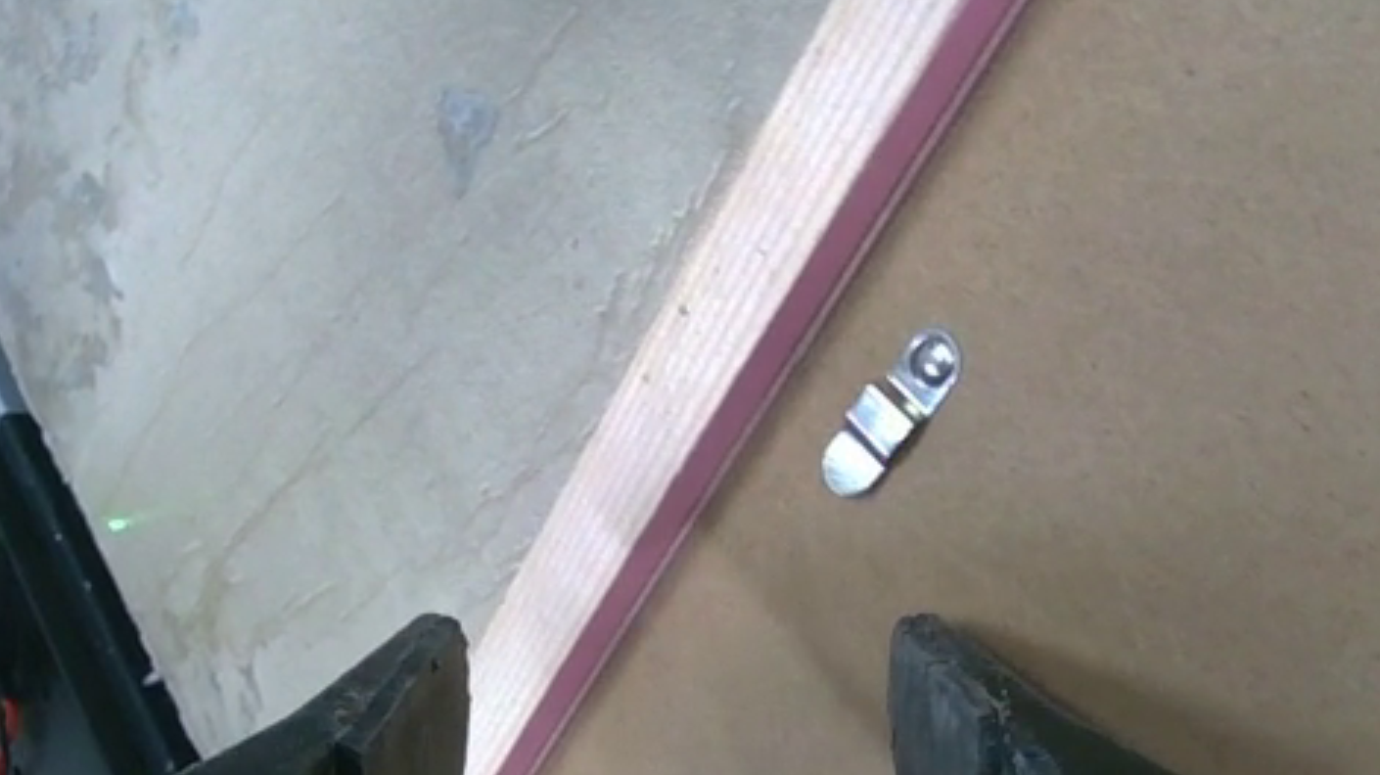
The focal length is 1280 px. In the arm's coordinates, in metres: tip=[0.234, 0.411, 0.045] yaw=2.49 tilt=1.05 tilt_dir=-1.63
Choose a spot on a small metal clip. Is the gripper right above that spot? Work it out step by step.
Small metal clip: pixel (891, 412)
Where the gripper would land: (822, 609)
Error right in the image ≈ 0.013 m
Error up in the image ≈ 0.025 m
Image right, in the arm's axes = (cos(yaw), sin(yaw)) = (cos(2.49), sin(2.49)) = (-0.795, 0.606)
Image up, in the arm's axes = (-sin(yaw), cos(yaw)) = (-0.606, -0.795)
Move = error right · image right + error up · image up = 0.013 · (-0.795, 0.606) + 0.025 · (-0.606, -0.795) = (-0.025, -0.012) m
Goal = tip + move = (0.234, 0.411) + (-0.025, -0.012) = (0.209, 0.399) m
Distance to move = √((-0.025)² + (-0.012)²) = 0.028 m
Lined up (within 0.02 m)? 0.028 ≥ 0.02, so no
